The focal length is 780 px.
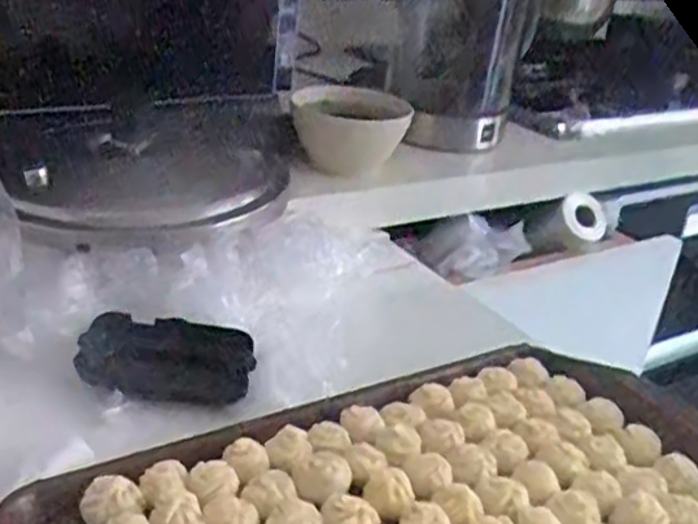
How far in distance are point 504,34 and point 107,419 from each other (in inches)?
22.05

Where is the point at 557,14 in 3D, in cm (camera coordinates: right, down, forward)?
(27.0, -32.1, 101.5)

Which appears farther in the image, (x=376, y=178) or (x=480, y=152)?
(x=480, y=152)

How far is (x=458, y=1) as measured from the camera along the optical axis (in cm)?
82.2

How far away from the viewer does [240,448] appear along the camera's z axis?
0.43m

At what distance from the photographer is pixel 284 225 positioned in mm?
611

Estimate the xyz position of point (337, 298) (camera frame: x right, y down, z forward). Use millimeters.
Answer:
(-9, 30, 639)

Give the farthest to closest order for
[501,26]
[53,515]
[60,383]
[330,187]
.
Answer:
1. [501,26]
2. [330,187]
3. [60,383]
4. [53,515]

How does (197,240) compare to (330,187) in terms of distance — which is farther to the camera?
(330,187)

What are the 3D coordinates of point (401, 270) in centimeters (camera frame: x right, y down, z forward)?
(4.5, 0.7, 66.9)

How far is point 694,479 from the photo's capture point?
45.1cm

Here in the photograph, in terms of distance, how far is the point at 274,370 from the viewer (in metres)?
0.50

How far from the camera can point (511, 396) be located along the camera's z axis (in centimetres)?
51.2

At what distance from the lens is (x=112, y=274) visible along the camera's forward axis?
519 mm

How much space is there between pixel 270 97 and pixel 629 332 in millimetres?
482

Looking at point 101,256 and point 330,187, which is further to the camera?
point 330,187

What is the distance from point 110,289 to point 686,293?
3.095 ft

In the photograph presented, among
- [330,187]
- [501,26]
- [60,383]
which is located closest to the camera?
[60,383]

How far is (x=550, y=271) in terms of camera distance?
0.81m

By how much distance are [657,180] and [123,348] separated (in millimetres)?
687

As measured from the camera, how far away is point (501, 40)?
2.640 ft

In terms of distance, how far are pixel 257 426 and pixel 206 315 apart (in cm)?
9.2

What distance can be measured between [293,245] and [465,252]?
0.895 ft
